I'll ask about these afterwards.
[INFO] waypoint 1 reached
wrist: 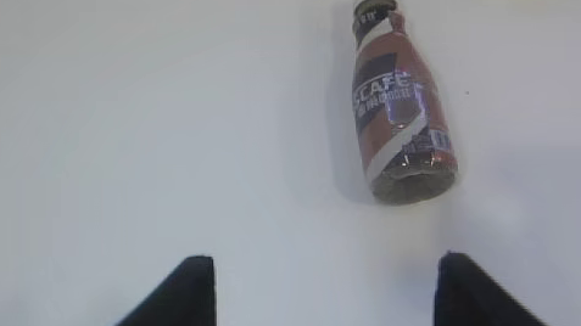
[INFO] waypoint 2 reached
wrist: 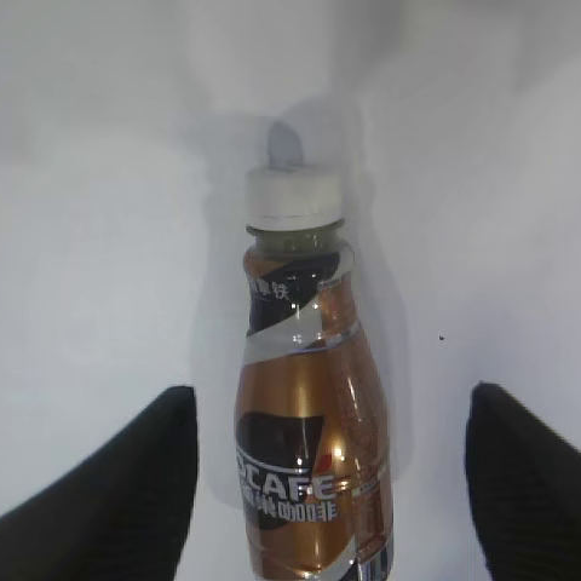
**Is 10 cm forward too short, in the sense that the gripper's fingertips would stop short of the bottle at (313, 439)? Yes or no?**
No

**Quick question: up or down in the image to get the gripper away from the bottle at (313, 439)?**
Up

